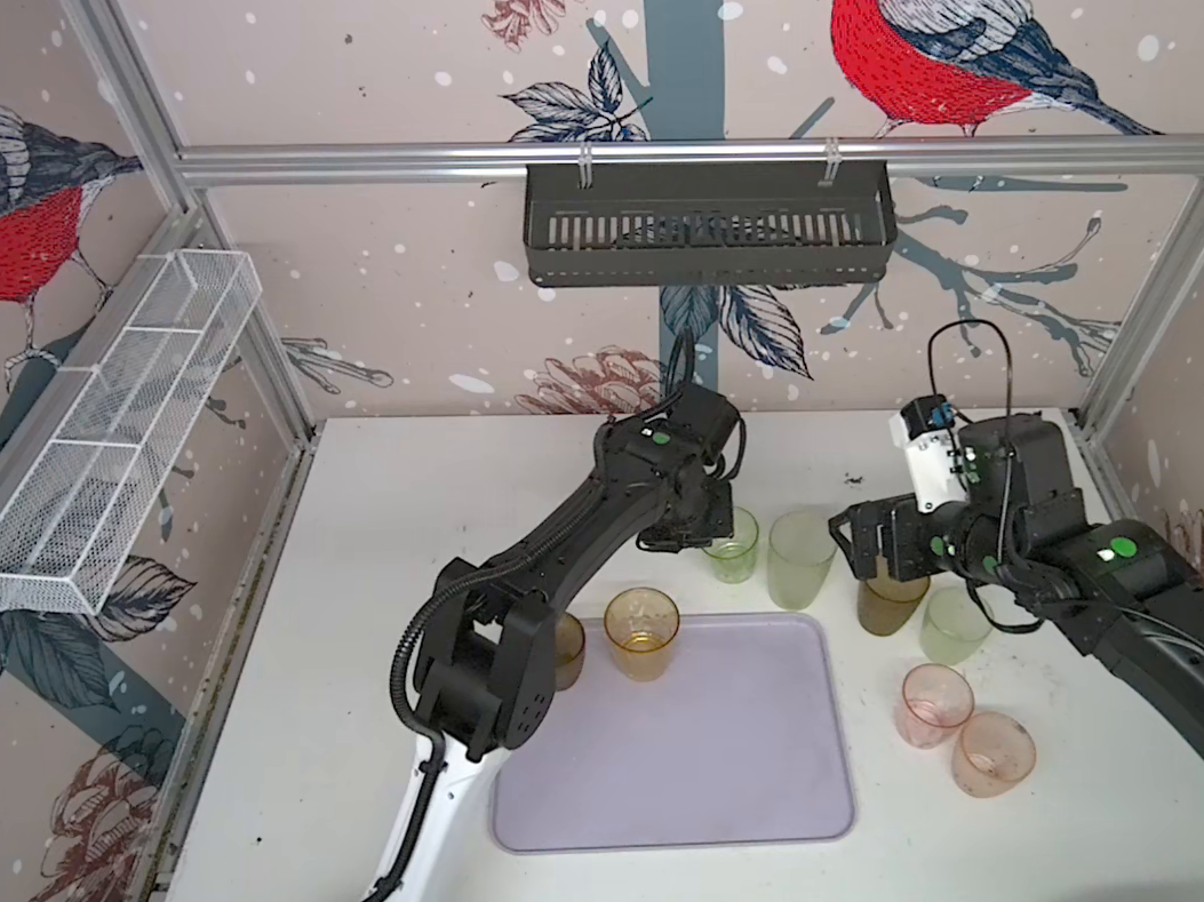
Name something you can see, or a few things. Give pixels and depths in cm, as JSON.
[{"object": "smooth yellow glass", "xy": [642, 622], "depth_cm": 98.1}, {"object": "tall pale green textured glass", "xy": [797, 558], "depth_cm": 93.1}, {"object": "black hanging basket", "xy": [770, 223], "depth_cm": 107.7}, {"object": "lilac plastic tray", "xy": [684, 731], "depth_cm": 91.7}]
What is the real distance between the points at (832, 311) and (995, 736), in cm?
59.1
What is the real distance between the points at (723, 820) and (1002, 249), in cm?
77.6
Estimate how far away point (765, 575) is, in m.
1.01
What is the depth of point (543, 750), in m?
0.91
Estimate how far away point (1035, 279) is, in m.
1.10
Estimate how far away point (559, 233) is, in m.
0.95
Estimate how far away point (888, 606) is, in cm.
95.6
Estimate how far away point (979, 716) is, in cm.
85.4
